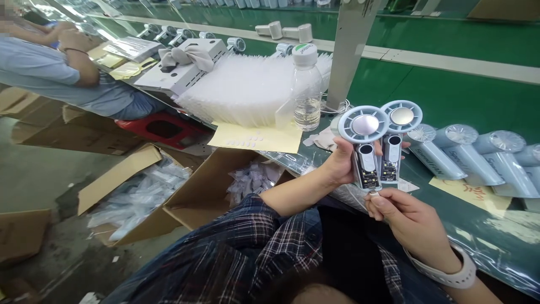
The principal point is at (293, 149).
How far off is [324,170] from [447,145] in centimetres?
26.2

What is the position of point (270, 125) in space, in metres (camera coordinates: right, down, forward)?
(-0.067, -0.094, 0.380)

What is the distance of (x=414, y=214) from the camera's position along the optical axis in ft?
0.544

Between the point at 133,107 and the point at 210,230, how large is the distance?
52.26 inches

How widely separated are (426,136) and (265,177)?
3.204 ft

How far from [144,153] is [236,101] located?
1.143m

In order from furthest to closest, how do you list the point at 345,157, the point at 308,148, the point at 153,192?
the point at 153,192 > the point at 308,148 > the point at 345,157

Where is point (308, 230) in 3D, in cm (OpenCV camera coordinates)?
(2.2, 14.5, 18.1)

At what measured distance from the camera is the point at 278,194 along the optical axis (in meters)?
0.267

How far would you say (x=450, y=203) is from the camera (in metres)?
0.262

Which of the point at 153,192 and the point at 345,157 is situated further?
the point at 153,192

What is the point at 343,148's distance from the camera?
0.551ft

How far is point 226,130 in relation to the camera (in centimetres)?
41.2

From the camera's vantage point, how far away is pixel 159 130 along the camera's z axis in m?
1.187

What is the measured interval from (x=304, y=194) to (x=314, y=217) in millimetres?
50

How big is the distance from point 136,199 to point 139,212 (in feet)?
0.416

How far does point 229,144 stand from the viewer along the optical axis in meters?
0.384

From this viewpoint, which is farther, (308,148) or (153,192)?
(153,192)

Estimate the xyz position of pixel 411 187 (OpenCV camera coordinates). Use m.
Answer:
(0.248, 0.101, 0.275)

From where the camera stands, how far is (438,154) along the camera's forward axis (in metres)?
0.259

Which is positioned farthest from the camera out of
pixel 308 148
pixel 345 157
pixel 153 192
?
pixel 153 192

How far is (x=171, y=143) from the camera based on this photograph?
140.7 cm
